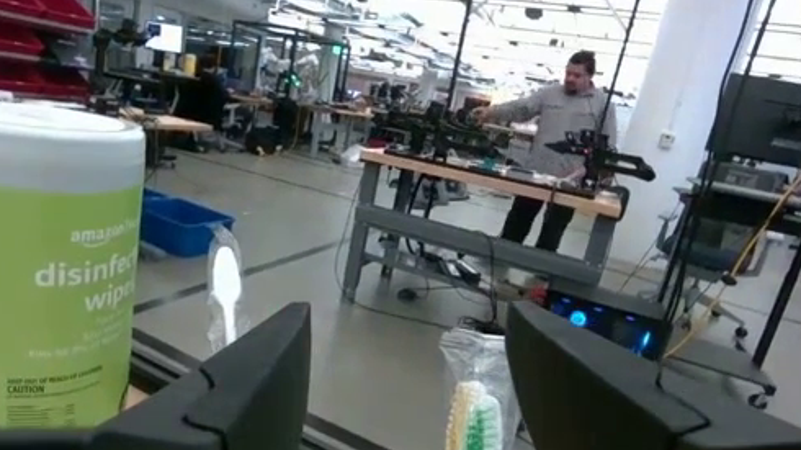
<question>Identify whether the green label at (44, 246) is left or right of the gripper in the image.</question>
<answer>Looks like left.</answer>
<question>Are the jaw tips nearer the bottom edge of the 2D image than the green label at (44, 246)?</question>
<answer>Yes.</answer>
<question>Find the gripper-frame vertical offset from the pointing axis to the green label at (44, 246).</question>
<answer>Shift 0.04m down.</answer>
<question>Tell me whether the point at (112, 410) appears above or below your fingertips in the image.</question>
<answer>The point at (112, 410) appears below the fingertips in the image.</answer>
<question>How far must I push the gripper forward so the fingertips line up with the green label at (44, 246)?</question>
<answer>Approximately 0.15m.</answer>
